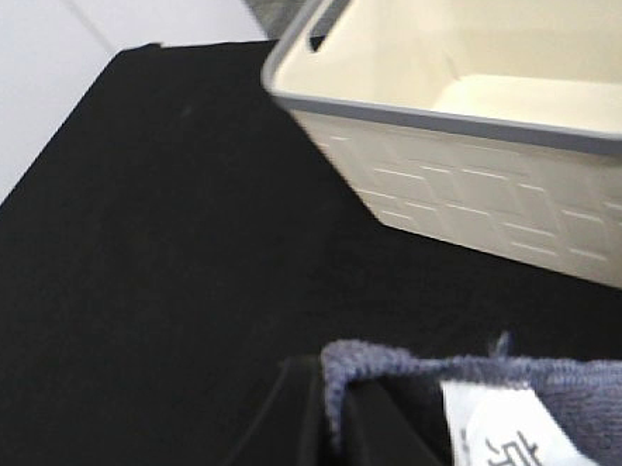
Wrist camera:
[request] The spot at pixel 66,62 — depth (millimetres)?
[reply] 1192
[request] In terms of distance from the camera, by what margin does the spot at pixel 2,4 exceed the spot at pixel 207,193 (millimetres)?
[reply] 236
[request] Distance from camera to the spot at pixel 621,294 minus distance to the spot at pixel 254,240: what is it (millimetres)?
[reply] -229
